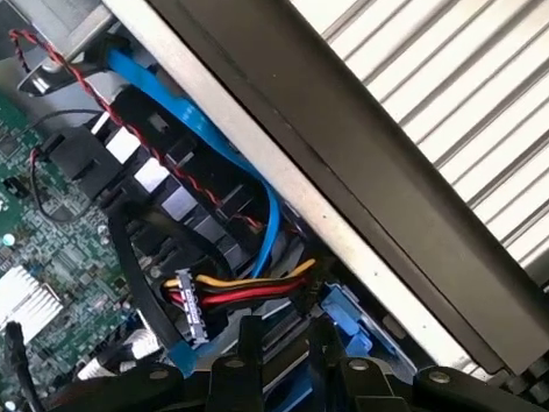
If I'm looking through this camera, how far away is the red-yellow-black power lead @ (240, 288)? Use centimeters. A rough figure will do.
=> The depth is 14 cm.
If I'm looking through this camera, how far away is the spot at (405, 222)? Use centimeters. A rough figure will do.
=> The depth is 17 cm.
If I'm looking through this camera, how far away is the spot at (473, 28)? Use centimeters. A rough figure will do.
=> The depth is 33 cm.
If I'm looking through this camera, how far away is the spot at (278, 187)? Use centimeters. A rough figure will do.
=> The depth is 16 cm.
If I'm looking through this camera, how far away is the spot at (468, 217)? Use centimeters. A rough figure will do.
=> The depth is 17 cm.
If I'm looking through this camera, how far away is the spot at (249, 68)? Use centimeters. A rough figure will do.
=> The depth is 15 cm.
